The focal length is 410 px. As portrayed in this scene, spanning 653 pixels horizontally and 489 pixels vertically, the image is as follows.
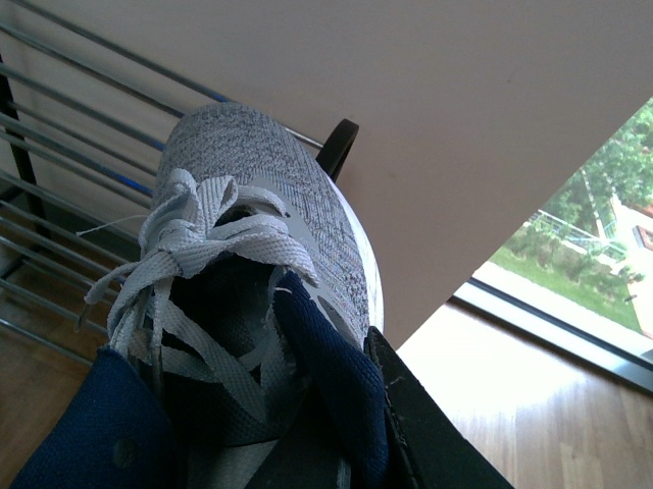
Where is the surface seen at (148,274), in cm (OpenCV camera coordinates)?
(-4.0, 0.6, 9.0)

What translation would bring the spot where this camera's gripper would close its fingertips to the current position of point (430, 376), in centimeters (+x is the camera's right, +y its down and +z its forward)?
(24.1, 28.5, 87.7)

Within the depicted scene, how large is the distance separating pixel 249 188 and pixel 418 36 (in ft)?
1.090

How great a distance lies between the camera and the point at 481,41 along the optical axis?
0.364 metres

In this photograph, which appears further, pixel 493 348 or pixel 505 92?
pixel 493 348

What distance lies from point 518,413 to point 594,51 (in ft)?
3.001

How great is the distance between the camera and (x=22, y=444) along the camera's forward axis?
61.6cm

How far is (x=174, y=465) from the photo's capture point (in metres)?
0.083

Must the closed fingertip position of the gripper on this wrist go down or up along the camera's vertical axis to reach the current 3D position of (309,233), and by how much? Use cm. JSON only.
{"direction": "up", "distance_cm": 2.7}

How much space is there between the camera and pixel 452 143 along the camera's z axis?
43.5 centimetres

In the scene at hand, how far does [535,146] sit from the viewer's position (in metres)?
0.411

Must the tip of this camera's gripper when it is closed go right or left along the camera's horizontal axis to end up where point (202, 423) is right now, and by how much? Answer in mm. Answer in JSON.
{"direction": "left", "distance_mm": 37}

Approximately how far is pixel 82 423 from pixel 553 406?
123.7 centimetres

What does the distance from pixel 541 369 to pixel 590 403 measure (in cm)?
15.5

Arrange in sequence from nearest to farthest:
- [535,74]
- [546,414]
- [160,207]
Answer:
[160,207] → [535,74] → [546,414]

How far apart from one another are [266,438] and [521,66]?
39.7 cm

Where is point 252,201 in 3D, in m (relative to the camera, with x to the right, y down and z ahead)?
(-0.021, -0.014, 0.117)

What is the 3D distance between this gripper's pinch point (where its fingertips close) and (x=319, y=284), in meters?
0.019

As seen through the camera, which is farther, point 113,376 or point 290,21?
point 290,21

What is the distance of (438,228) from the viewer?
0.516 meters

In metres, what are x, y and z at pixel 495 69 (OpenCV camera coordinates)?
(0.157, -0.168, 0.376)

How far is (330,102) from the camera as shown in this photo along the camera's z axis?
441 millimetres

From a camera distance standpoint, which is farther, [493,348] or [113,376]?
[493,348]

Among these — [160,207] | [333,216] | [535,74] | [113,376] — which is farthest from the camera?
[535,74]

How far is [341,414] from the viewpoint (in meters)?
0.066

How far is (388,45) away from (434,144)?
0.113m

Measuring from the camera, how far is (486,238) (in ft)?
1.661
